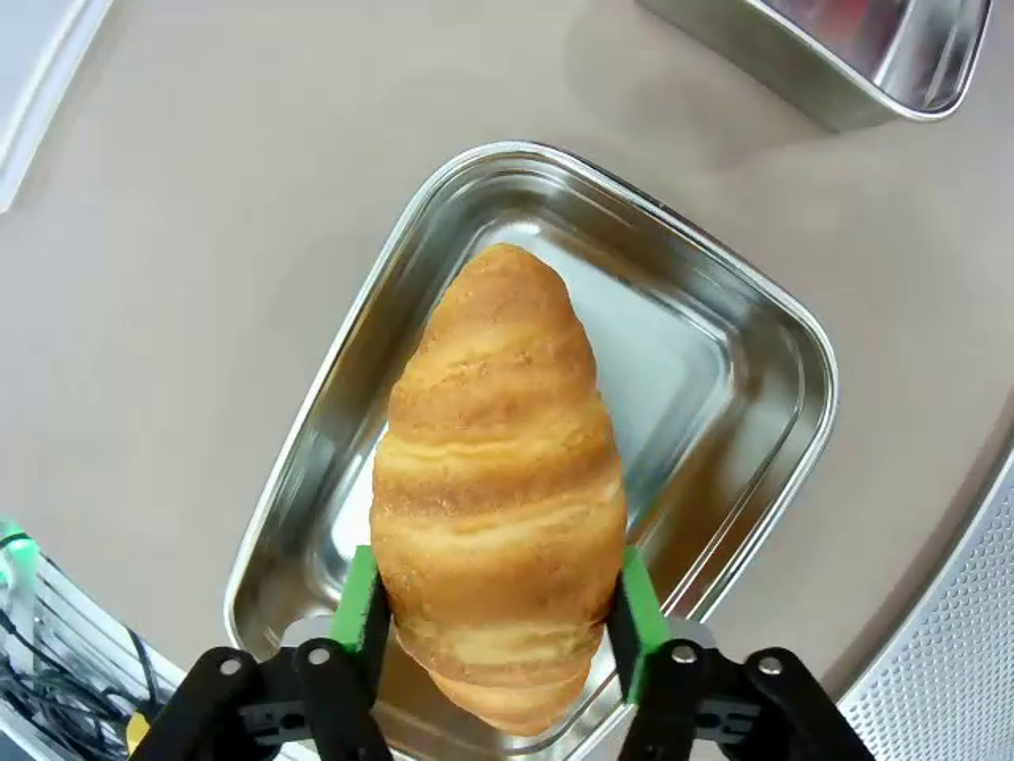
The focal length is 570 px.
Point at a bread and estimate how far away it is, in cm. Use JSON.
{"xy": [498, 519], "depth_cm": 11.1}
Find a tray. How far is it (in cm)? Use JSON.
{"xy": [716, 368], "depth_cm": 18.8}
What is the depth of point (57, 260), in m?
0.197
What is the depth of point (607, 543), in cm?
11.8
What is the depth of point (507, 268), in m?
0.115
